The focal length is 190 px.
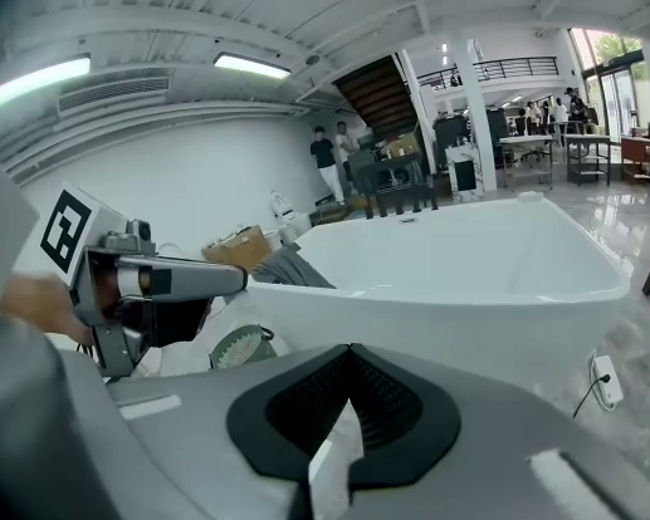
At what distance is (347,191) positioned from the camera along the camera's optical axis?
4120 mm

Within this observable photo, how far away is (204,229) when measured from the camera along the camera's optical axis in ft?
8.134

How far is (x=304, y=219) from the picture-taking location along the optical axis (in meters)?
3.376

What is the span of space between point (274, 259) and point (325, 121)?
4.815 metres

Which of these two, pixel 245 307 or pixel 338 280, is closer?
pixel 338 280

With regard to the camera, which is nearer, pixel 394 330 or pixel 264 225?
pixel 394 330

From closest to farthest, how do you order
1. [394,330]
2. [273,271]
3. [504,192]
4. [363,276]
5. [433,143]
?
[394,330] < [273,271] < [363,276] < [504,192] < [433,143]

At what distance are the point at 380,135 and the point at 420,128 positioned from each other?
1.579 m

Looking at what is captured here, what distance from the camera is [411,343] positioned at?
501 millimetres

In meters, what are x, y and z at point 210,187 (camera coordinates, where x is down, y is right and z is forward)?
(-1.040, -1.711, 2.536)

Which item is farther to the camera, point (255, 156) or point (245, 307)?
point (255, 156)

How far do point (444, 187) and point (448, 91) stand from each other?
5577 millimetres

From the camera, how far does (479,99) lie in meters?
1.610

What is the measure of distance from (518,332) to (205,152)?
11.777ft

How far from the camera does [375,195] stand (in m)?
3.003

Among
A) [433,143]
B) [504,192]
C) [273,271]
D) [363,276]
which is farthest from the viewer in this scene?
[433,143]

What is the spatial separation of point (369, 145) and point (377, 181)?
81.9cm

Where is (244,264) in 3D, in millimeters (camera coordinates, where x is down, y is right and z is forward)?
(55, -950, 2193)

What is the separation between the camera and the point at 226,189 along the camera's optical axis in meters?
2.735

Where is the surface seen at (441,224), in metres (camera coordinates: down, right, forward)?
(-0.185, 0.599, 0.852)

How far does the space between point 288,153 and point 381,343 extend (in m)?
4.134

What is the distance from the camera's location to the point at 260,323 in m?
1.577

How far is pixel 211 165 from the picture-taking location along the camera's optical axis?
2.526 meters
